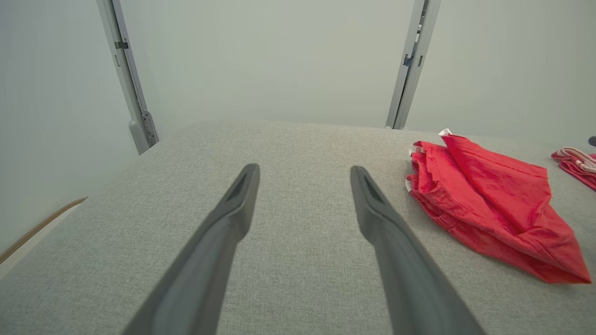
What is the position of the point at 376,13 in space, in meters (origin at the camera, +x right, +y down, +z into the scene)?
(0.253, -0.471, 0.720)

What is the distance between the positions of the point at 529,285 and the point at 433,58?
76.7cm

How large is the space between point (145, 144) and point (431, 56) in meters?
1.093

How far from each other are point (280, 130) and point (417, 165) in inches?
10.94

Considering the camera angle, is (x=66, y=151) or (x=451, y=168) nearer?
(x=451, y=168)

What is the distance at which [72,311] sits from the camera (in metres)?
0.183

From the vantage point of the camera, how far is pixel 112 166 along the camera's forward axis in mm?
731

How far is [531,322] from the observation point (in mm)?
186

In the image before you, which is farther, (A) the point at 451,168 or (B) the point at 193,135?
(B) the point at 193,135

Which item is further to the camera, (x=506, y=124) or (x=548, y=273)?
(x=506, y=124)

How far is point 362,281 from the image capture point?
21.4 cm

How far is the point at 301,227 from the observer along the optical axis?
10.23 inches

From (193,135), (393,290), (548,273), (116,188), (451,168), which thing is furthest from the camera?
(193,135)

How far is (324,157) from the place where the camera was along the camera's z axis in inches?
15.17

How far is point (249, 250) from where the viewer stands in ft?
0.778

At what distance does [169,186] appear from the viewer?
0.318 metres

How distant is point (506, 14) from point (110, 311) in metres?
1.123

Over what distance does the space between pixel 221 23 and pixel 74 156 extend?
59.6cm

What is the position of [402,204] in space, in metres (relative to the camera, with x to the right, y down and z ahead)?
(0.136, 0.057, 0.293)

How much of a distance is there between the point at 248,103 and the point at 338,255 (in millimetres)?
776

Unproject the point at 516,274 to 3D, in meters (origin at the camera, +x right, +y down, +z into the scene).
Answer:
(0.221, 0.116, 0.218)

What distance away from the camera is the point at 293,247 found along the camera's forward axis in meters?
0.240

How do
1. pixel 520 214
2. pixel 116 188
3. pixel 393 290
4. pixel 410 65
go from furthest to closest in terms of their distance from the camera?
pixel 410 65
pixel 116 188
pixel 520 214
pixel 393 290
